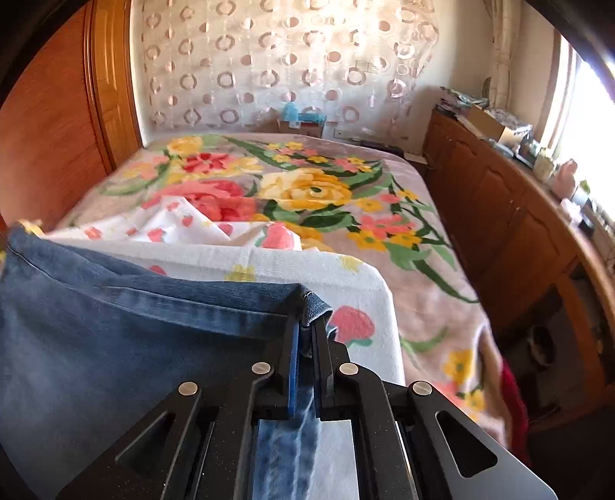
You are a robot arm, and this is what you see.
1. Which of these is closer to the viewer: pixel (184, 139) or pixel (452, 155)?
Pixel (184, 139).
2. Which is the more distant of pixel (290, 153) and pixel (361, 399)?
Pixel (290, 153).
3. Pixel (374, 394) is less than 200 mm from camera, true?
Yes.
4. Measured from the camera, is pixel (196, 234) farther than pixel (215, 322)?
Yes.
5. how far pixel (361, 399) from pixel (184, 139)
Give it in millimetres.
1340 mm.
